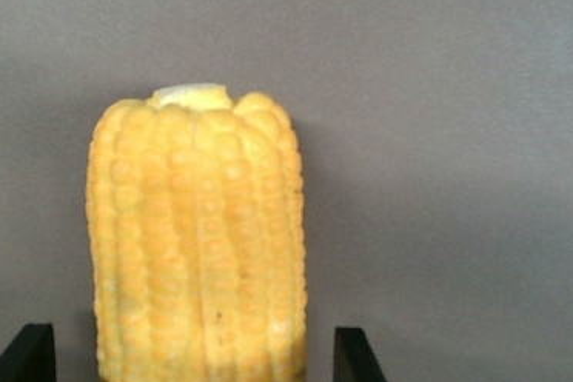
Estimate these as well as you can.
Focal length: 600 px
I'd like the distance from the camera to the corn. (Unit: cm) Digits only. 12.3
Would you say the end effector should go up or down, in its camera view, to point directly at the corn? up
